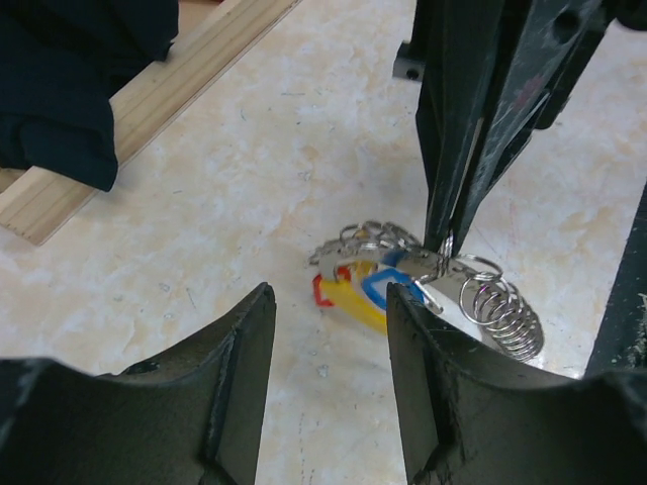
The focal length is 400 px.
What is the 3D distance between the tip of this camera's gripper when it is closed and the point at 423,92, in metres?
0.099

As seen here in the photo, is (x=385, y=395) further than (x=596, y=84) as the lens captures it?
No

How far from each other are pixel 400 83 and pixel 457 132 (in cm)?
30.2

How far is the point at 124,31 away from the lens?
0.327 metres

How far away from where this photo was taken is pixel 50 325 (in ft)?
1.024

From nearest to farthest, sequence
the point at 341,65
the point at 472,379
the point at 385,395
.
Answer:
the point at 472,379, the point at 385,395, the point at 341,65

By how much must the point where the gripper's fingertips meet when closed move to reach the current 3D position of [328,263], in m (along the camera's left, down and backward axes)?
(0.001, -0.010, -0.030)

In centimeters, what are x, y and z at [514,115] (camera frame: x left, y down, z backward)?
(-6.0, -4.1, -12.7)

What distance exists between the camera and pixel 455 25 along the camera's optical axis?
12.5cm

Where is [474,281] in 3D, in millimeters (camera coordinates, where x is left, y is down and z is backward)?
(-59, 15, -159)

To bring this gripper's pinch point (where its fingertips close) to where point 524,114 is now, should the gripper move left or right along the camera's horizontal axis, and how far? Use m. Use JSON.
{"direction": "right", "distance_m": 0.063}

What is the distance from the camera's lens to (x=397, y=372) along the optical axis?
121 millimetres

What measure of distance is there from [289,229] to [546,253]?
0.698 ft

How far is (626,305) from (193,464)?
361 mm

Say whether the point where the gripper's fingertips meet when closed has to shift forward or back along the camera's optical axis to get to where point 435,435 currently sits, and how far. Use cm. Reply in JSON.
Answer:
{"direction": "back", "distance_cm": 7.2}

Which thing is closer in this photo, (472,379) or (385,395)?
(472,379)

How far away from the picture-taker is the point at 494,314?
167mm

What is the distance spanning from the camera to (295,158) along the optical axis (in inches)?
14.55

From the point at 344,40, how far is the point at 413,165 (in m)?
0.179

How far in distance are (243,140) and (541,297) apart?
29.5cm

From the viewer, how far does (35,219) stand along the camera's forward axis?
32.5cm

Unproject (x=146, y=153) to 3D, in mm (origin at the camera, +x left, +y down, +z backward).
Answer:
(177, -87, -380)

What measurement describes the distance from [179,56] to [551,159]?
35.4 centimetres

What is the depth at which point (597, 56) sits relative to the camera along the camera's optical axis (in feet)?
1.338

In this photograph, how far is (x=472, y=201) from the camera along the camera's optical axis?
13.6 cm

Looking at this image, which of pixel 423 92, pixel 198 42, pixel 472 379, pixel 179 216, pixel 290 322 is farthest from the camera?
pixel 198 42

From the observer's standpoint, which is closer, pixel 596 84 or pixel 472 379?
pixel 472 379
